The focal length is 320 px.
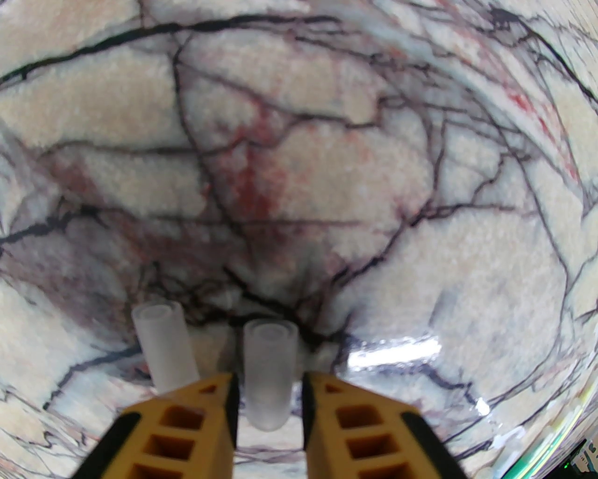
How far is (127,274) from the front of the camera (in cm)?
8.8

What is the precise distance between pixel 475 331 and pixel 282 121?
0.104m

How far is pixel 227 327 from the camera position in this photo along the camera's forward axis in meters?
0.092

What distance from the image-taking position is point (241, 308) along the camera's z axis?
91 millimetres

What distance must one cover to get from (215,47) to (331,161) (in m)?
0.047

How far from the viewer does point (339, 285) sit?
0.297ft

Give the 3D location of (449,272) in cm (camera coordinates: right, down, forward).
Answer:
(6.0, 1.4, 9.1)

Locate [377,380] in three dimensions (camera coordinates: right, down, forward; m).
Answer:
(0.038, 0.054, 0.098)

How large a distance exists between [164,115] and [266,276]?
5.4cm

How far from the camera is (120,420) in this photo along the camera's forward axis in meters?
0.056

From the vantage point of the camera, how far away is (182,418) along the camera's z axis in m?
0.069

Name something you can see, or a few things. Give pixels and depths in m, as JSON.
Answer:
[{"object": "translucent pen cap", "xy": [270, 355], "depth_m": 0.082}]

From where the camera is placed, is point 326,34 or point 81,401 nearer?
point 326,34

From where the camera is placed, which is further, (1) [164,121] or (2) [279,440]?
(2) [279,440]

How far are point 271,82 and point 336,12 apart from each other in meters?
0.032

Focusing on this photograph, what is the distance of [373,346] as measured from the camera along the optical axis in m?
0.095

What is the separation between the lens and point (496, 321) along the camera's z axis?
0.096m
